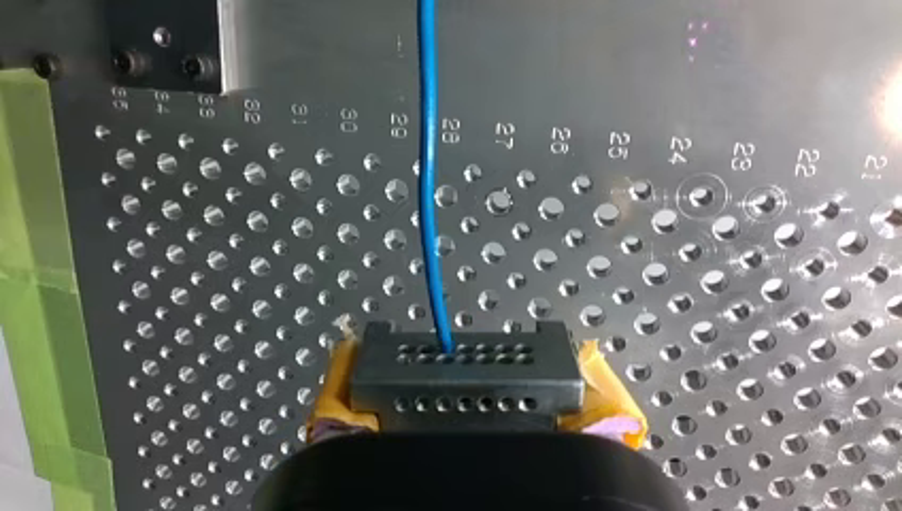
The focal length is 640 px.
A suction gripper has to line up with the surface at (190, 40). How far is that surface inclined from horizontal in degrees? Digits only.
4
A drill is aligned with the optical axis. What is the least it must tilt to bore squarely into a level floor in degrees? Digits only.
23
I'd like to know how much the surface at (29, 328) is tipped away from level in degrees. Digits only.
0
